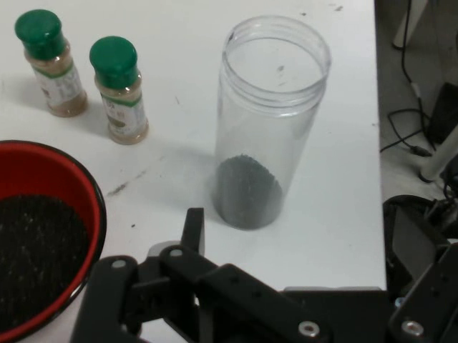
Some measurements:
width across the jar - 6.2 cm
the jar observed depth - 26.1 cm
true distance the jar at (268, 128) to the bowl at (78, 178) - 15.8 cm
